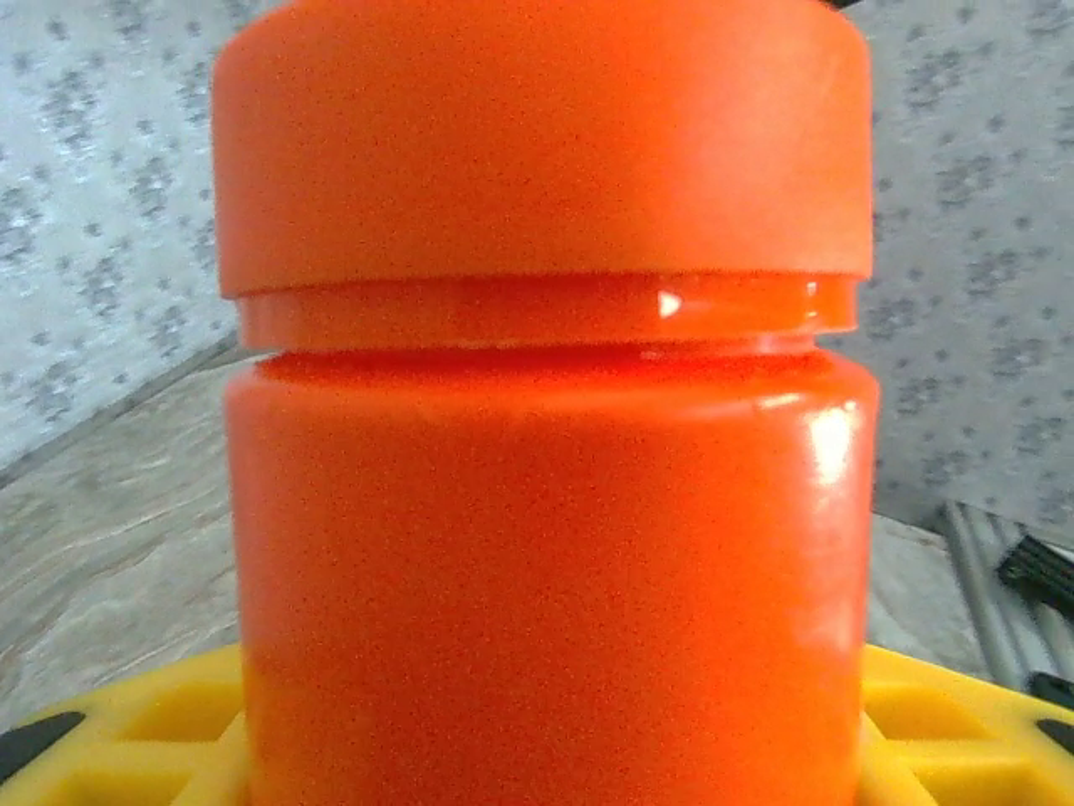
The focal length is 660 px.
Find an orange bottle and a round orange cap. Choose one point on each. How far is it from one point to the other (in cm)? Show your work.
Orange bottle: pixel (542, 244), depth ≈ 4.4 cm
Round orange cap: pixel (400, 138), depth ≈ 4.3 cm
Gap across the image ≈ 1.2 cm
Depth gap = 4.4 − 4.3 = 0.1 cm
Straight-line distance = √(gap across the image² + depth gap²) = √(1.2² + 0.1²) = 1.2 cm
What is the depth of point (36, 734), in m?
0.059
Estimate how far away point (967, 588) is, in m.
0.570
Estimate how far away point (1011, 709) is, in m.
0.064
